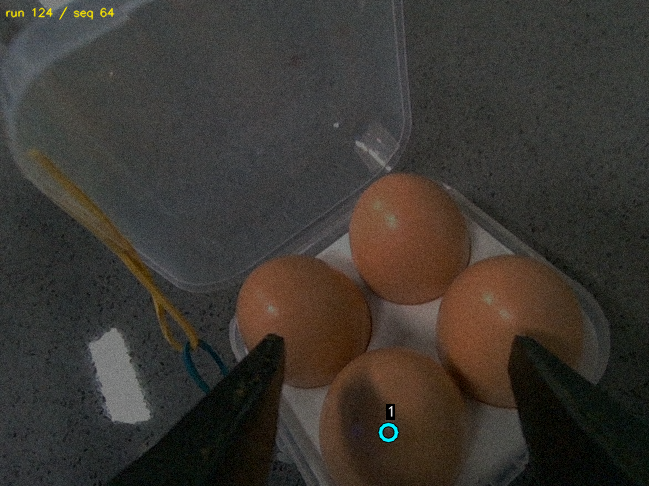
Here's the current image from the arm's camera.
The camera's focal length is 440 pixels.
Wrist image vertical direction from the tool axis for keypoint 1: Down
